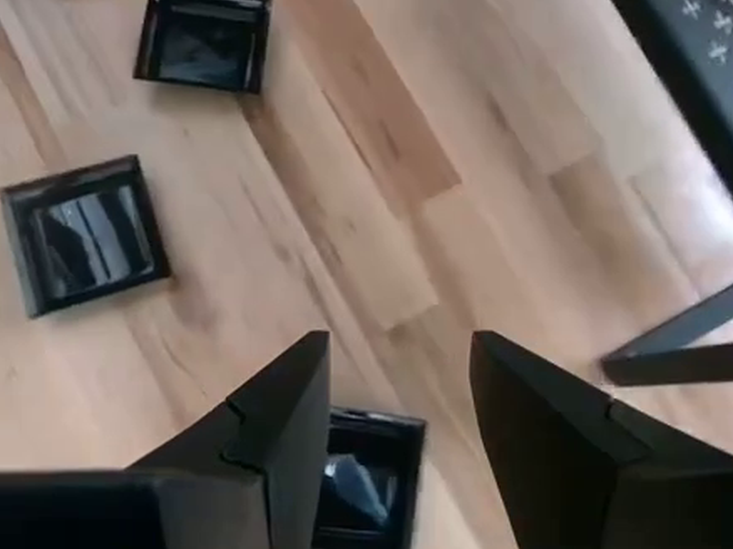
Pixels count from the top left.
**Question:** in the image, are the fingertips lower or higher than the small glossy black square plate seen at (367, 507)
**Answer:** The fingertips are higher in the image.

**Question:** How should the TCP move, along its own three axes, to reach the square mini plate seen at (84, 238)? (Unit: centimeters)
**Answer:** It's 13 centimeters to the left, 2 centimeters down and 14 centimeters forward in the gripper's frame.

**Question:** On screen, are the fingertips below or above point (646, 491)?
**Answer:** In the camera image, the fingertips are above point (646, 491).

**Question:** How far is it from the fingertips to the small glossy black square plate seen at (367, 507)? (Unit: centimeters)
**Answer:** Approx. 16 centimeters.

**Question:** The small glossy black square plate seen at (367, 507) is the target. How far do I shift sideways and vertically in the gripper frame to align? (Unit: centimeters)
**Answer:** Left by 1 centimeter; down by 13 centimeters.

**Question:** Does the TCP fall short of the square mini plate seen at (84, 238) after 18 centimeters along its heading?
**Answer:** No.

